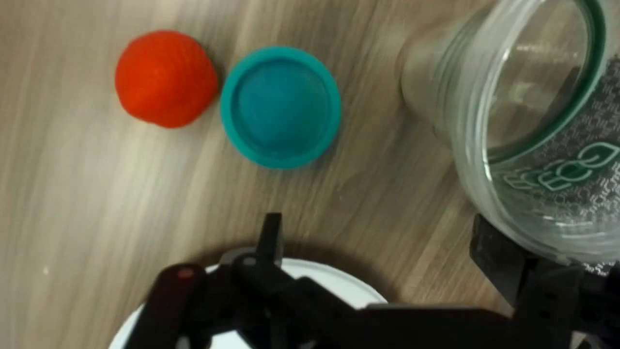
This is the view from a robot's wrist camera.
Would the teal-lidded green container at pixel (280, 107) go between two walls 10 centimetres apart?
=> Yes
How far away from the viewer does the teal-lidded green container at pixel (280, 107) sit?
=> Maybe 15.3 centimetres.
